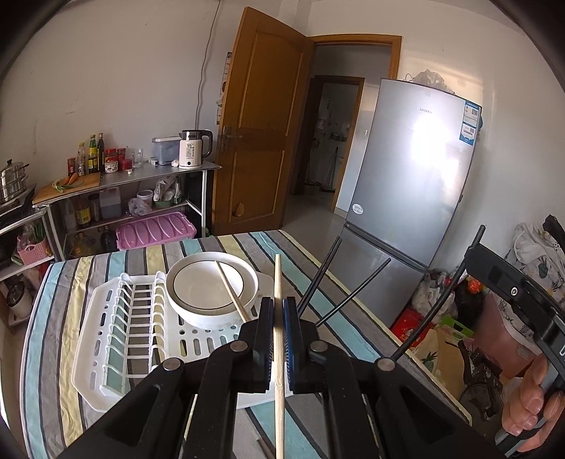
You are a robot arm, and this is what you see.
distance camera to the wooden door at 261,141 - 60.6 inches.
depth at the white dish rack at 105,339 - 9.9 inches.
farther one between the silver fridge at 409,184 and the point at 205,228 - The point at 205,228.
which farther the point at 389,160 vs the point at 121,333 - The point at 389,160.
